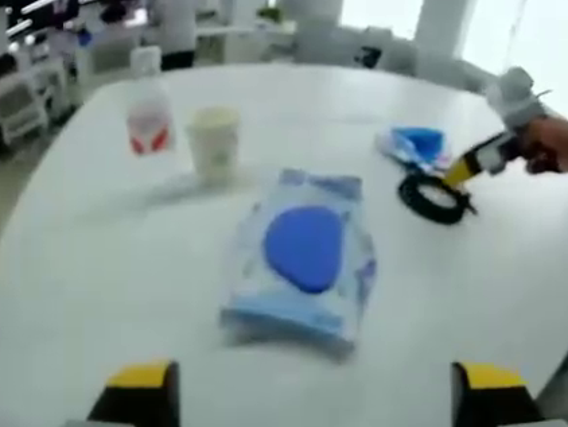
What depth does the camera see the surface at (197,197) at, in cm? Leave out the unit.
33.4

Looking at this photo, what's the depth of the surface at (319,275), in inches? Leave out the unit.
9.5

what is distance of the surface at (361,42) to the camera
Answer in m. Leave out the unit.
2.379

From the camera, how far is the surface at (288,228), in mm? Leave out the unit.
282

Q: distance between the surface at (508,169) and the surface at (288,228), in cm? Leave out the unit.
59.8

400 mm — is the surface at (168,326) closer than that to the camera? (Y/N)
Y.

